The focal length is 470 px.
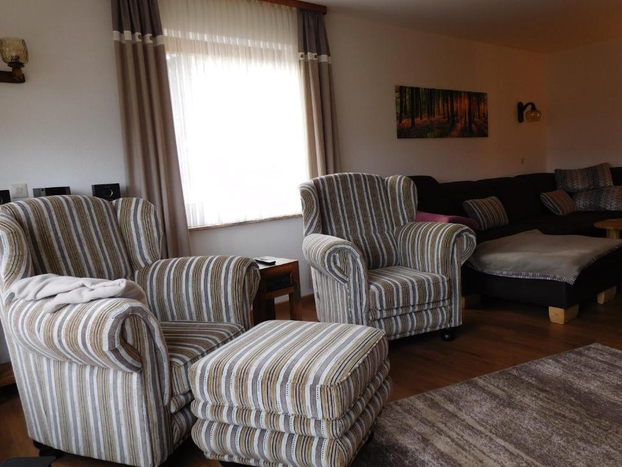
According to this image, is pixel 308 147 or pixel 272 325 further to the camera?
pixel 308 147

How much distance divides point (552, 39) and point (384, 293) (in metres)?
4.35

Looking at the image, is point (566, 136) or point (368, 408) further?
point (566, 136)

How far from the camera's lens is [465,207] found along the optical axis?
413 cm

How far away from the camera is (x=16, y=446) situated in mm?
1942

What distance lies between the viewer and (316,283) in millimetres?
2880

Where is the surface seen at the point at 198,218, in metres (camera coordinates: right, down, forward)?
(-0.80, -0.11, 3.33)

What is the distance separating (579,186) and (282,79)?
3569 mm

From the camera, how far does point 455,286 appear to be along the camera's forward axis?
265 centimetres

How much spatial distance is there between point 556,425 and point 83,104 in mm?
2947

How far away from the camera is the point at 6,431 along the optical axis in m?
2.08

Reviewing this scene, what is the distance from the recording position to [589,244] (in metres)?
3.01

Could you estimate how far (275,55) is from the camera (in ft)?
11.9

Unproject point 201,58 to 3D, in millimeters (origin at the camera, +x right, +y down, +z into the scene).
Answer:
(-768, -1229, 3289)

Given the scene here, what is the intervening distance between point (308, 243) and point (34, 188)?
61.6 inches

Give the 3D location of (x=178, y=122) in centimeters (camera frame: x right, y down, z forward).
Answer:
(-91, -76, 322)

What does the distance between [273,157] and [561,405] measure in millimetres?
2556

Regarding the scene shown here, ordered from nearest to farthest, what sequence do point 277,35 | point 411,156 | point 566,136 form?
point 277,35 → point 411,156 → point 566,136

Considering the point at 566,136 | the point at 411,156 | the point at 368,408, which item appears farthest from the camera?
the point at 566,136

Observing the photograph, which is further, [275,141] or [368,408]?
[275,141]

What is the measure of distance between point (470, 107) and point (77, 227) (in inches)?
169

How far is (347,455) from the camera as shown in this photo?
138 cm

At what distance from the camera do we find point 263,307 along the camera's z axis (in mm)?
2665
